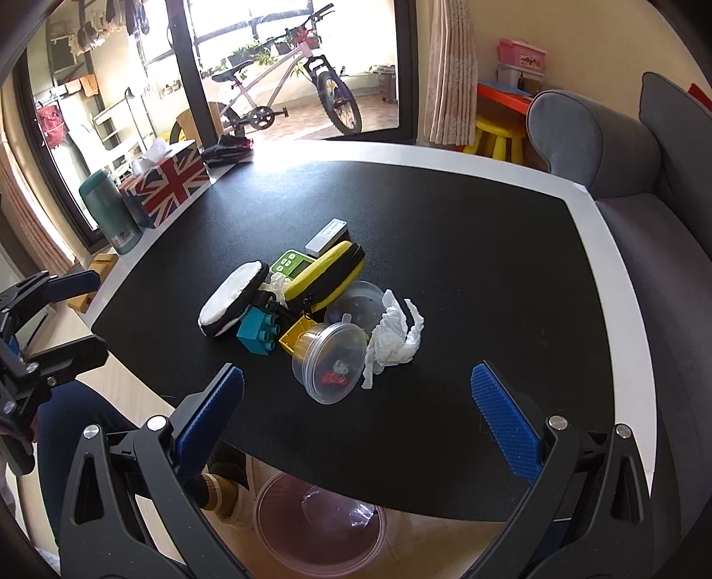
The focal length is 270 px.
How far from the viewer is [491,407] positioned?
9.0cm

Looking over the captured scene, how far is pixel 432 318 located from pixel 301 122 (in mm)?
1802

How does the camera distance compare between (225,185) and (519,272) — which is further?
(225,185)

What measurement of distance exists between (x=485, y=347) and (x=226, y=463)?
1.921 feet

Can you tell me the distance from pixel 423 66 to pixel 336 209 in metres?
1.28

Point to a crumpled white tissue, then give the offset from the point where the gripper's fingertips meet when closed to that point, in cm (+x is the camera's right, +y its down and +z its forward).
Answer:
(391, 341), offset (2.4, 0.0, 6.0)

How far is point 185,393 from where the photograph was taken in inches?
8.15

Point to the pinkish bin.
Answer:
(320, 525)

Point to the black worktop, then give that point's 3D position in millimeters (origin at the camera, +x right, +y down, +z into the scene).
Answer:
(446, 232), at (107, -68, 308)

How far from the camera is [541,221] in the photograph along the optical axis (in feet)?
1.03

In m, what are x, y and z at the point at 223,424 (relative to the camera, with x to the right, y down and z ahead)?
(-0.051, 0.052, 0.087)

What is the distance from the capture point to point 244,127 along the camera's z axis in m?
1.33

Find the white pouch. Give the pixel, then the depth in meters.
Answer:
[231, 303], 0.210 meters

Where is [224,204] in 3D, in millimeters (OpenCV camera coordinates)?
(-218, -141, 405)

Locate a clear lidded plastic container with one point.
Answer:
[332, 363]

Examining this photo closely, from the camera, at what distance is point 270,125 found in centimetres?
136.4

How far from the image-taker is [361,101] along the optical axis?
2252mm

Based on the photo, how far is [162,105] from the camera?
185.1 centimetres

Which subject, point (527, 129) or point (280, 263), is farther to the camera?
point (527, 129)

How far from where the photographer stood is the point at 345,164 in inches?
17.36

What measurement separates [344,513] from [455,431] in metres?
0.48

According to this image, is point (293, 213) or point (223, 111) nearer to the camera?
point (293, 213)
